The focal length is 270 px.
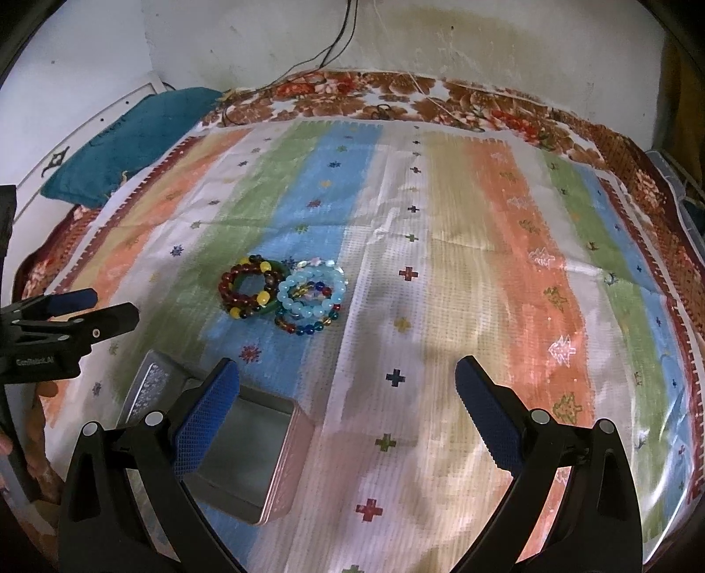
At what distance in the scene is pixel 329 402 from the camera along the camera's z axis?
0.707ft

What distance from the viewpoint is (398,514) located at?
149mm

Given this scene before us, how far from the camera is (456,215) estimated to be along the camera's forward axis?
0.34 meters

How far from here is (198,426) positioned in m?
0.07

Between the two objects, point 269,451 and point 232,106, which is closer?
point 269,451

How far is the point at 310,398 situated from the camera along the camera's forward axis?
0.22 m

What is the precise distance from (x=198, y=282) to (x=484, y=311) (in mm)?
336

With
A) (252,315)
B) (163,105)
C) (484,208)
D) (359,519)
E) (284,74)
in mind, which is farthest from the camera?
(284,74)

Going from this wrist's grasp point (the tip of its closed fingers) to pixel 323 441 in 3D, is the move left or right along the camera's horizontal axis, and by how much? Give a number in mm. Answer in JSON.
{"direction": "left", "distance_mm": 24}

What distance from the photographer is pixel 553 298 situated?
0.26 meters

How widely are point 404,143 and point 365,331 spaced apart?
41.1 cm

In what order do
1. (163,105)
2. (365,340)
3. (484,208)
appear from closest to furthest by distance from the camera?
(365,340), (484,208), (163,105)

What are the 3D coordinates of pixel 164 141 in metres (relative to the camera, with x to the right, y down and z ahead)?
(-0.564, -0.441, 0.580)

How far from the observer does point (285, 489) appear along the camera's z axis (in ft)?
0.47

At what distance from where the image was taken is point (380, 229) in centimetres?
33.1

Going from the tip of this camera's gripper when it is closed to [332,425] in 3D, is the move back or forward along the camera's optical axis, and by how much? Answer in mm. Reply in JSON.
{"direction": "forward", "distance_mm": 74}

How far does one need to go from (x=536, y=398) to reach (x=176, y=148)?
0.96m

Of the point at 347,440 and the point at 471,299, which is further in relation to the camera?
the point at 471,299

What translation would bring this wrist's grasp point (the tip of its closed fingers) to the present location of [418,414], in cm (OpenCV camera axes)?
(5.4, 6.7, 7.1)

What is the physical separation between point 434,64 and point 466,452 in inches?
37.52

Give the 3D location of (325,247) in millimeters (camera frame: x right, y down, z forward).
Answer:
(-31, -50, 323)

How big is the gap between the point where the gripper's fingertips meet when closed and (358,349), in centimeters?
11.4

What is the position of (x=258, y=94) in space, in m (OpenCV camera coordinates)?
(-0.320, -0.663, 0.716)

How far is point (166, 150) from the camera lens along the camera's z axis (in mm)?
592

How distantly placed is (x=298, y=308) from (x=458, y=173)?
13.97 inches

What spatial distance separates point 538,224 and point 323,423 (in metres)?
0.40

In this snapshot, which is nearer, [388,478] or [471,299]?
[388,478]
